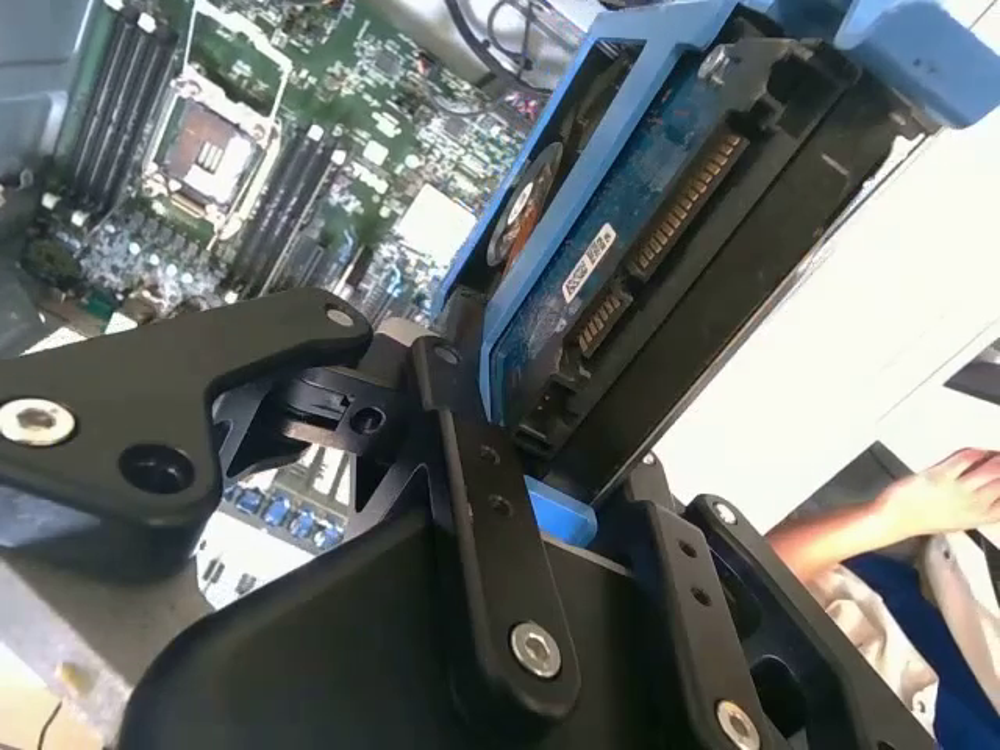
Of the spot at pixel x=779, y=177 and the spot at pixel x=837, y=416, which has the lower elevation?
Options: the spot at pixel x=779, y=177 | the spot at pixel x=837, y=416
the spot at pixel x=837, y=416
